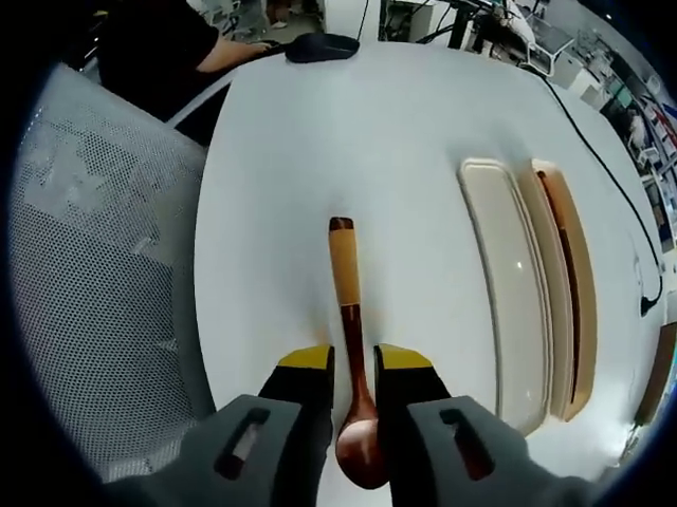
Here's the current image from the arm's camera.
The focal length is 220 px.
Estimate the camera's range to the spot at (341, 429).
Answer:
around 106 millimetres
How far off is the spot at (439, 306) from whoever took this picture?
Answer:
around 130 millimetres
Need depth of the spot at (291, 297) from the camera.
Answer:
around 135 millimetres
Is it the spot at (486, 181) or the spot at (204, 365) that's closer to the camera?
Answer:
the spot at (204, 365)
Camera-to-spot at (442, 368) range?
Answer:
around 119 millimetres
